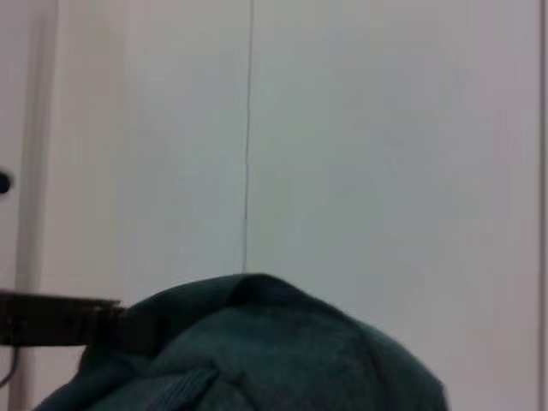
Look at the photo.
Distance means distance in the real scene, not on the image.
[INFO] distance the spot at pixel <24, 101> to the spot at pixel <56, 129>: 104mm
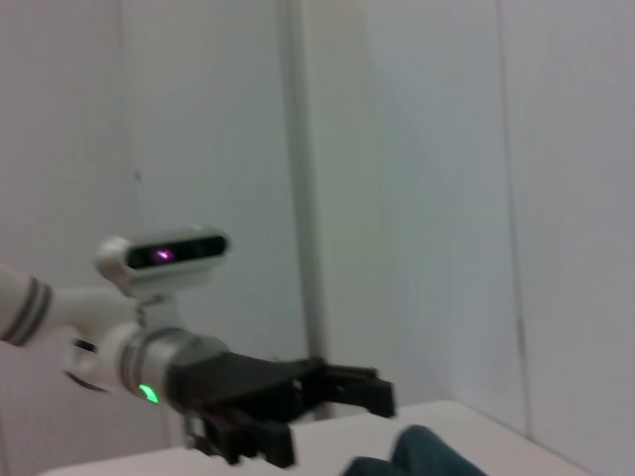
[INFO] distance the spot at pixel <301, 82> to the spot at pixel <39, 79>: 559mm
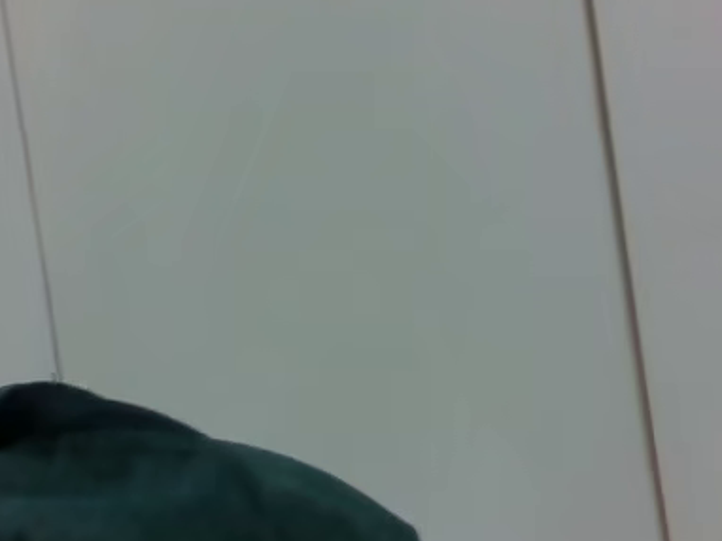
[INFO] distance the spot at pixel <375, 471> to the spot at pixel <401, 103>: 190mm
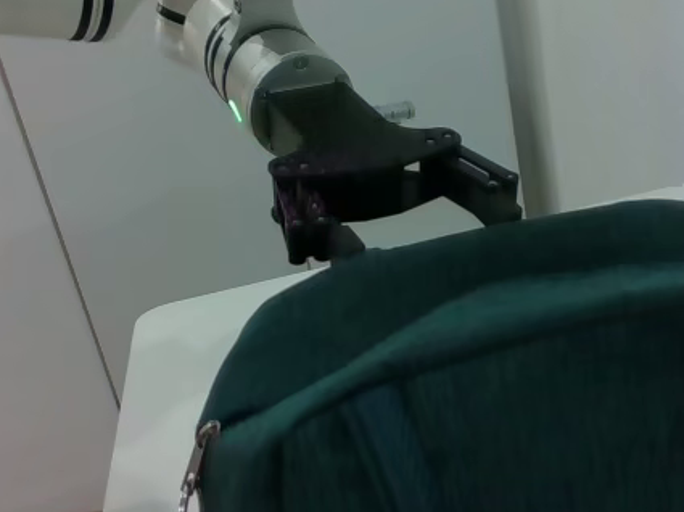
[INFO] distance the spot at pixel <100, 123> to the spot at pixel <346, 34>: 373mm
